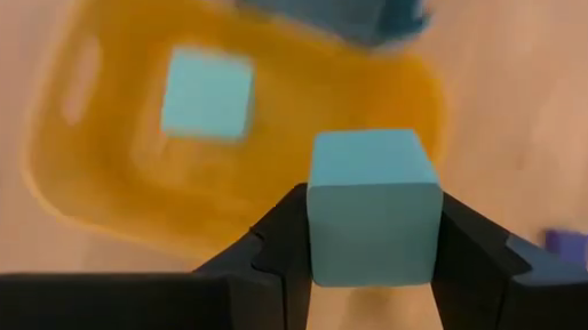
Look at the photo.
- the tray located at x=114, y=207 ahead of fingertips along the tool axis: 0.061 m
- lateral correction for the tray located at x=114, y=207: Left
